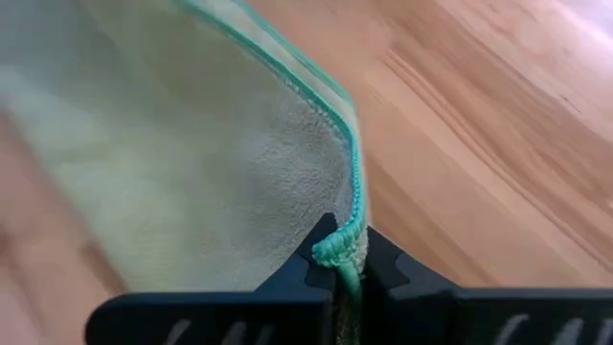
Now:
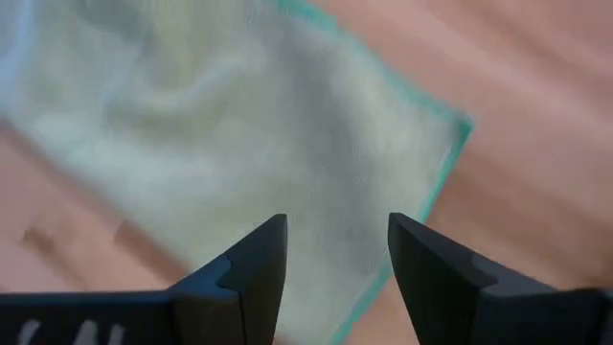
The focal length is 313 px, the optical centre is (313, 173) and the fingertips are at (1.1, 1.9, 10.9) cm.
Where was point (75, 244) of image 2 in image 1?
[35, 246]
